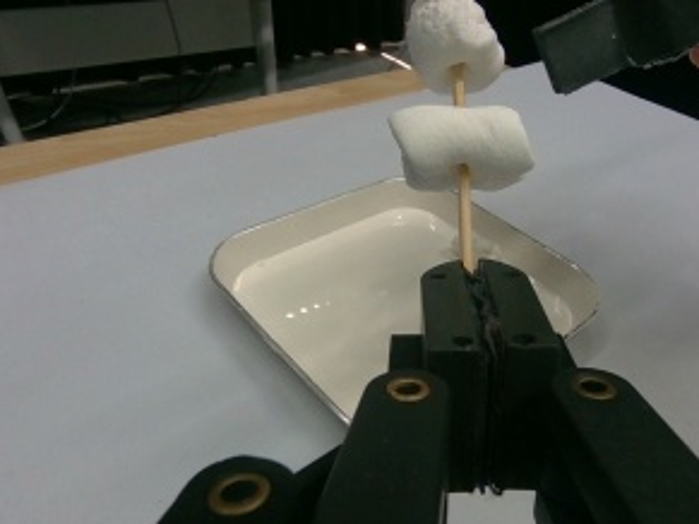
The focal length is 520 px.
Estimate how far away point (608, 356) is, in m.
0.250
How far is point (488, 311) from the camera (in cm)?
9.0
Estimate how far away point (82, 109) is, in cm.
171.0
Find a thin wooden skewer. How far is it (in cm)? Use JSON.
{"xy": [459, 66], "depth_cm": 15.7}
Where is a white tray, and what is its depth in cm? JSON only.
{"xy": [320, 270], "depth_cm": 27.6}
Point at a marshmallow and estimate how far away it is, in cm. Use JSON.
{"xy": [450, 32], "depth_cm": 14.6}
